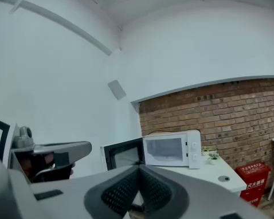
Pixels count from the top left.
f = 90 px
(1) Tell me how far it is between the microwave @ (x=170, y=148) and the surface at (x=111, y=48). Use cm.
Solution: Approx. 151.3 centimetres
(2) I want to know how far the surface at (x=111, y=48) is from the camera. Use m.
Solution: Approx. 1.119 metres
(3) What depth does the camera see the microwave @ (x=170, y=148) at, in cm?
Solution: Approx. 79.4 centimetres
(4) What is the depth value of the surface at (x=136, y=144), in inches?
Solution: Approx. 23.3 inches
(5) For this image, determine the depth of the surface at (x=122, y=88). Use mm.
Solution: Approx. 1023 millimetres
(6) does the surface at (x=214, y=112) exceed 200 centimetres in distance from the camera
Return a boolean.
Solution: False
